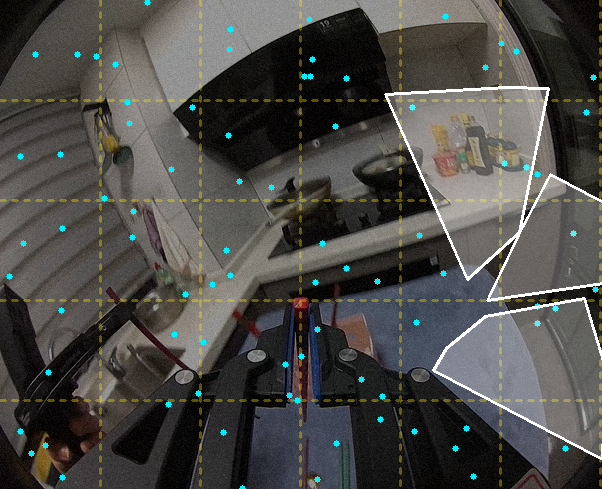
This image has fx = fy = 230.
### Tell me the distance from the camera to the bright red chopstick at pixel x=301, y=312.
0.108 m

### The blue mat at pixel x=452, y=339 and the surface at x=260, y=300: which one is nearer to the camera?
the blue mat at pixel x=452, y=339

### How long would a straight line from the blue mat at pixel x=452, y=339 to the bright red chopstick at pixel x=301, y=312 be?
0.419 m

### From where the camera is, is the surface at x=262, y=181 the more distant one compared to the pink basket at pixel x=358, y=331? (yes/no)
yes

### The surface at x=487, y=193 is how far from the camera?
0.638 m

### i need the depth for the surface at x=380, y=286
0.822 m

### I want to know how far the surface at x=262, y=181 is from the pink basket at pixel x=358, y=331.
1.159 m

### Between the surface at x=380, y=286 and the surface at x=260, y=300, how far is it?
0.469 m

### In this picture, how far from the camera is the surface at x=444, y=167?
0.893 m

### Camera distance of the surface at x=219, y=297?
0.862 m

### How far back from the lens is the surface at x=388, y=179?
0.823 m

